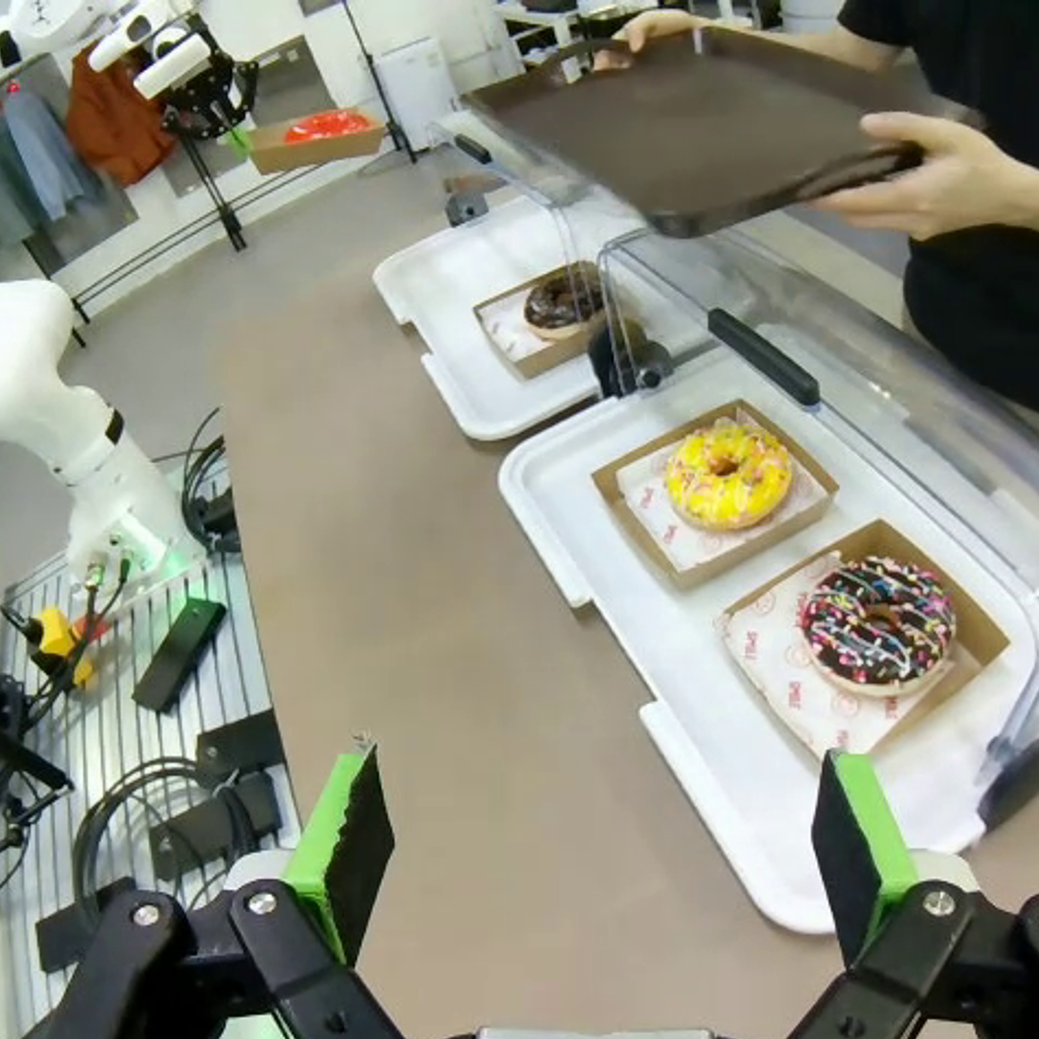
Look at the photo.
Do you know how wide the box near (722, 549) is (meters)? Approximately 0.147 m.
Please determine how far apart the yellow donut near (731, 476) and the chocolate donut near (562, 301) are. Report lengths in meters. About 0.323 m.
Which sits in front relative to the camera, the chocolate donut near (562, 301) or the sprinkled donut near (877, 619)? The closer one is the sprinkled donut.
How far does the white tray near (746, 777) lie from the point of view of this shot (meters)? It's 0.452 m away.
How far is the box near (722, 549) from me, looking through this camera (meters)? It's about 0.563 m away.
